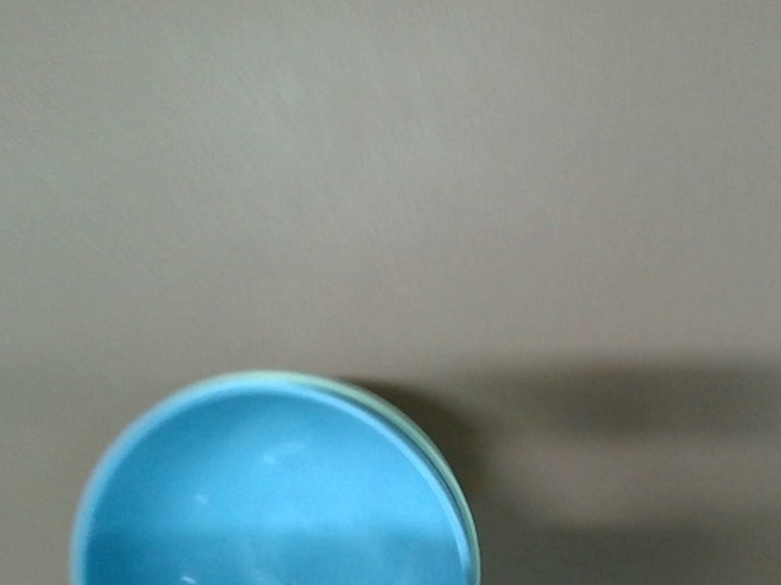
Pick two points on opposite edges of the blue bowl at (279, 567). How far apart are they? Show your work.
Physical size ~ 14.0 cm
Opposite edges: (70, 571), (477, 571)
Apparent size = 477 - 70 = 407 px
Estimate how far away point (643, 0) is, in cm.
24.2
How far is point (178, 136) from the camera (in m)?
0.259
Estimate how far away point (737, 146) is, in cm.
24.9
